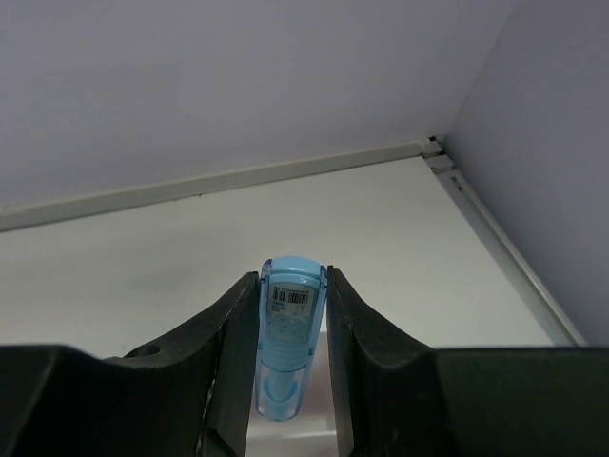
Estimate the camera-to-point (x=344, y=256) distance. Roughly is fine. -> 39 centimetres
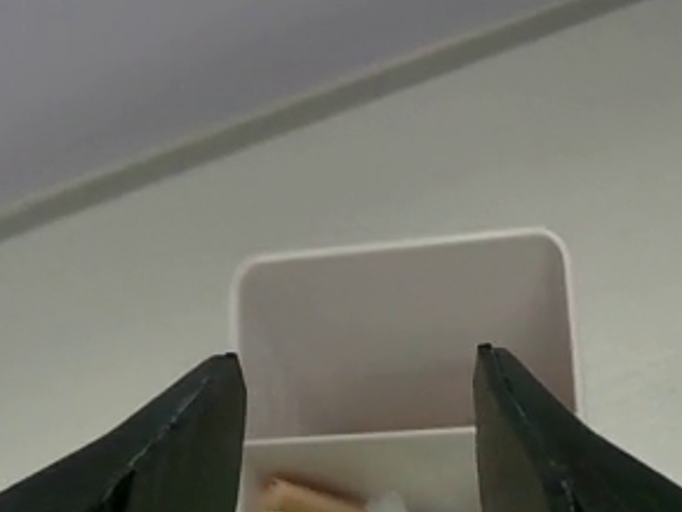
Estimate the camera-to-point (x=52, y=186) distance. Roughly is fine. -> 54 centimetres
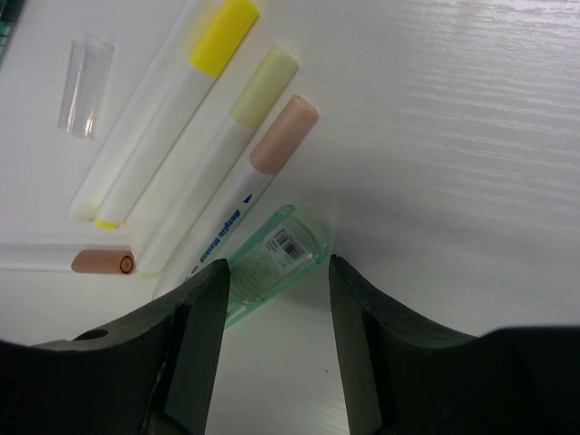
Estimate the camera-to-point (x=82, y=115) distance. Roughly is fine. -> 17 centimetres
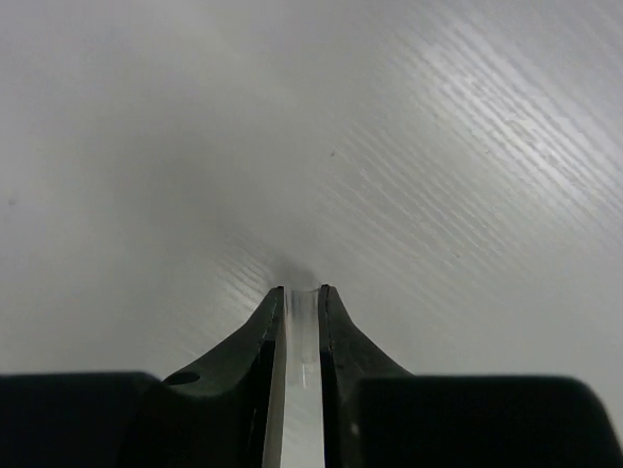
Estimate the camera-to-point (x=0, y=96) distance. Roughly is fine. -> 15 centimetres
